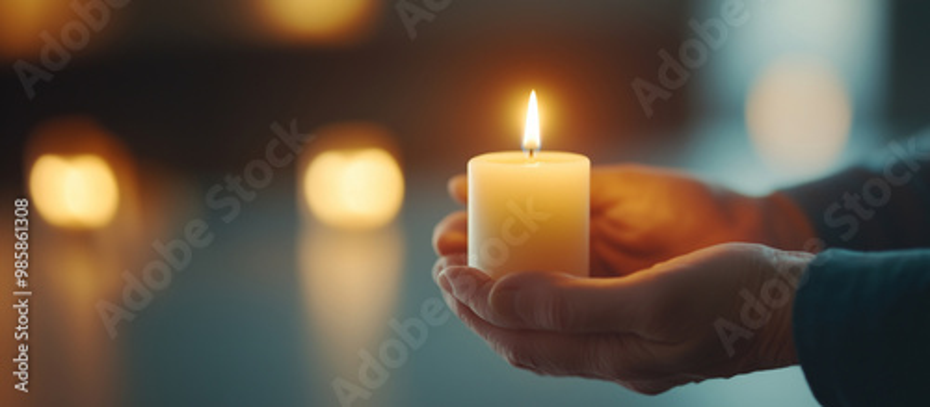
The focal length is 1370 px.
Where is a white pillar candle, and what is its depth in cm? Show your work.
Position in the image: (529, 209)
Opposite edges: (525, 270), (534, 93)
Size in the image = sqrt((534 - 525)^2 + (270 - 93)^2) = 177 px
Real size ≈ 8.4 cm
Depth = focal length * real size / size in the image = 1370 * 8.4 / 177 = 65.0 cm
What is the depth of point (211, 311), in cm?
80.3
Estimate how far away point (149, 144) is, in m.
0.803
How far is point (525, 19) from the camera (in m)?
0.806
